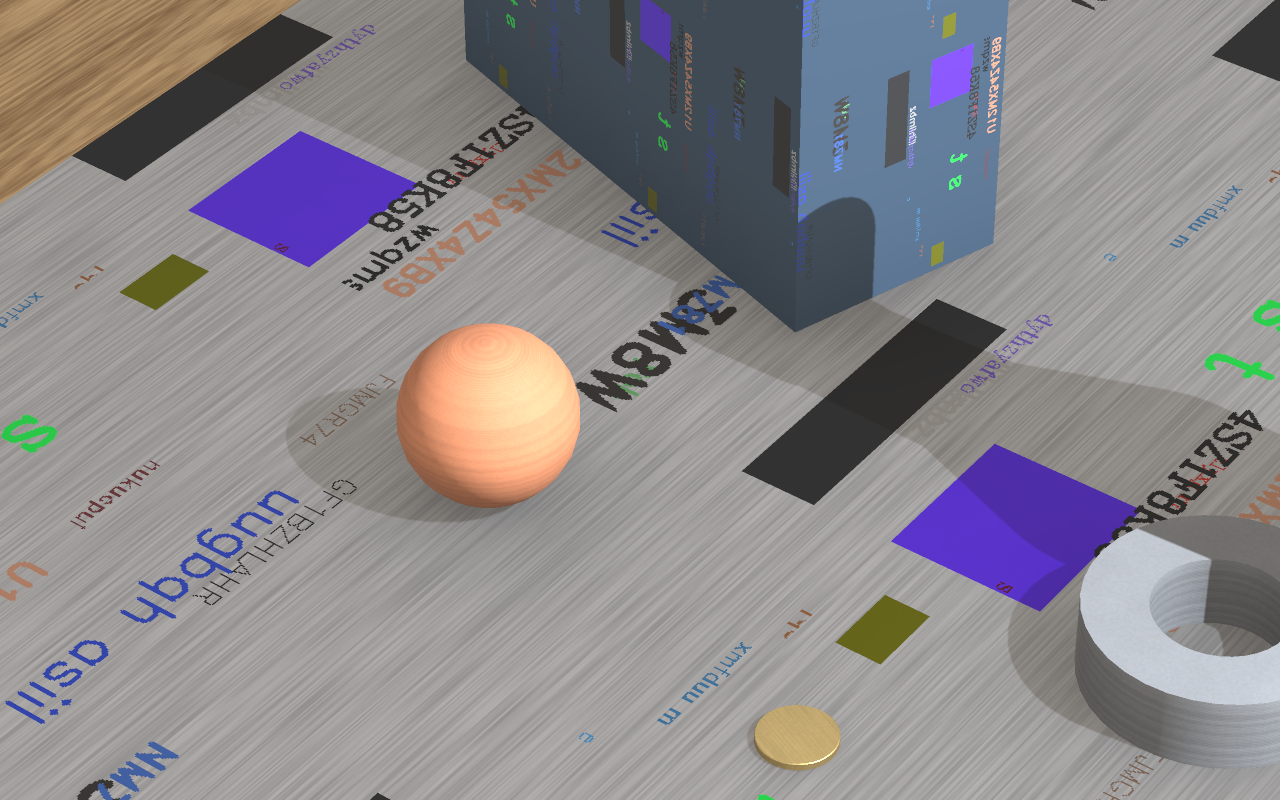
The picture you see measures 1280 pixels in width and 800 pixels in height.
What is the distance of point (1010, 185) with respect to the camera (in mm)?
1035

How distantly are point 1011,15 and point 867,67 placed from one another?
15.6 cm

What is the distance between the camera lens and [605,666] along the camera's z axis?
0.894m

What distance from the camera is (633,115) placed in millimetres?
1014

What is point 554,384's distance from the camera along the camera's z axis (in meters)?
0.916

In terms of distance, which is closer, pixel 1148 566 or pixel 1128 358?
pixel 1148 566

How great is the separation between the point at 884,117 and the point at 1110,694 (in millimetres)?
167

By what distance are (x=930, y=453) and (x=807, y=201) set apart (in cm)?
6.8

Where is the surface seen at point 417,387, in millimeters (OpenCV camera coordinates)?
(-51, -3, 916)

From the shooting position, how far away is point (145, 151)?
104.9cm

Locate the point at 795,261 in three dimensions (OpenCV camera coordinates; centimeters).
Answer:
(3.8, -3.4, 97.3)

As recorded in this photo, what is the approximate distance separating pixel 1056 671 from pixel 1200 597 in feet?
0.123

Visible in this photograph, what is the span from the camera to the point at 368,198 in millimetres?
1032

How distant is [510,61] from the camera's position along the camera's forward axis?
105.9 cm

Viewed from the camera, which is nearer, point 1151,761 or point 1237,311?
point 1151,761

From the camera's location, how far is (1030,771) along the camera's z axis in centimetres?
86.7
